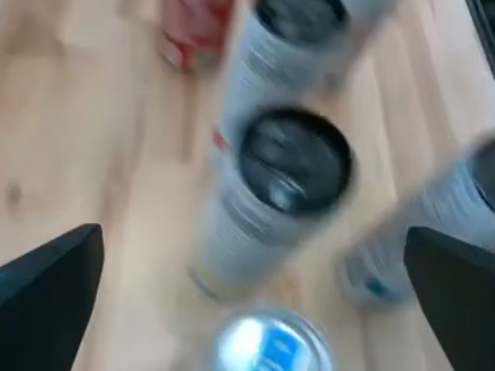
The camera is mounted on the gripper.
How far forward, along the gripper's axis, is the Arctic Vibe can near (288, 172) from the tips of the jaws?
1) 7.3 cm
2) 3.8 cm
1

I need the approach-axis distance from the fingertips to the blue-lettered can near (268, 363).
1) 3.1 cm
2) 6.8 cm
1

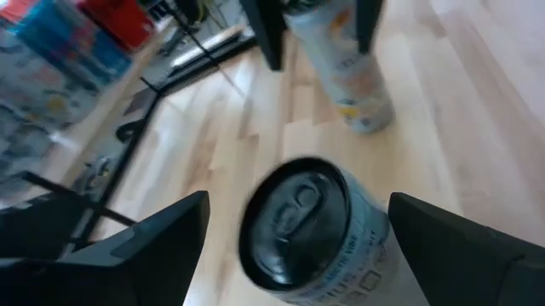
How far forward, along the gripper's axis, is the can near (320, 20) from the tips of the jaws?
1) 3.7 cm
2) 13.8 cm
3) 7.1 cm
2

